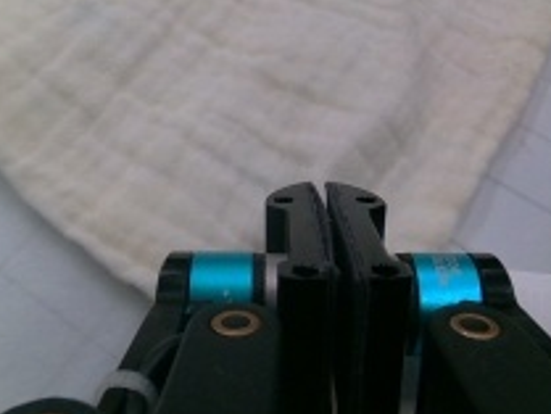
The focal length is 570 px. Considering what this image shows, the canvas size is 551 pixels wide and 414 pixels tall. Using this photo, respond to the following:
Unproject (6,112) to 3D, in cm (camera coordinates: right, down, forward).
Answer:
(-6.3, -2.2, 13.3)

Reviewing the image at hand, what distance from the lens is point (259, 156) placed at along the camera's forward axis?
0.133 metres

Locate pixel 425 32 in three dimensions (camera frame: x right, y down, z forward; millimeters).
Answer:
(41, -48, 158)

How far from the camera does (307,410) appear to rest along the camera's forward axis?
7.9 cm

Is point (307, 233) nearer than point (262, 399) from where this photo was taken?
No

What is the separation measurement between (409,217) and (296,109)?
1.50 inches

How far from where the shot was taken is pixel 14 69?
14.0 centimetres

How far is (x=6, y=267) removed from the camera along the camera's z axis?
0.115 metres

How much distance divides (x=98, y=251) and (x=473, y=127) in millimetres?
94

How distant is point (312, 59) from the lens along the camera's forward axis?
0.491 feet

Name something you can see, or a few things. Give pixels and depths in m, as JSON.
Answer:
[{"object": "cloth", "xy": [233, 35], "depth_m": 0.151}]

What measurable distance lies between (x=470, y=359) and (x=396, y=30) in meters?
0.115

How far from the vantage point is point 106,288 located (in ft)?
0.375

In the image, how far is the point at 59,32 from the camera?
147 mm

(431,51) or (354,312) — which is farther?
(431,51)

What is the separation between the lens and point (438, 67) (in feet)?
0.499

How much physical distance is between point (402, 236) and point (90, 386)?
0.071 metres

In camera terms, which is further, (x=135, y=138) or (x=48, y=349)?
(x=135, y=138)
